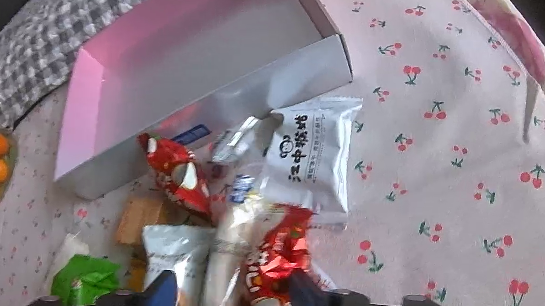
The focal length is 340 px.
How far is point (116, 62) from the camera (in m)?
0.37
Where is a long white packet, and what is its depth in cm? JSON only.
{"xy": [305, 168], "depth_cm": 19.6}
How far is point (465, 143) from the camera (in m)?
0.16
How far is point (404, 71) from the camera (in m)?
0.20
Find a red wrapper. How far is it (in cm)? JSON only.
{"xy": [178, 174], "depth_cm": 20.7}
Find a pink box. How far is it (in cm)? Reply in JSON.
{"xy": [236, 41], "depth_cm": 28.5}
